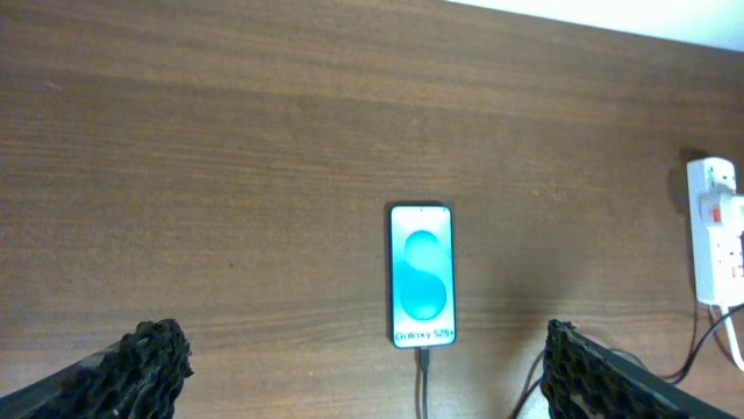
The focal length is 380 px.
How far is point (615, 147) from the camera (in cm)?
52.9
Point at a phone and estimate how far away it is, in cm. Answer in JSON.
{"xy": [422, 254], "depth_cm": 43.1}
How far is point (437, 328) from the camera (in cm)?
42.5
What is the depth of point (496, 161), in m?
0.479
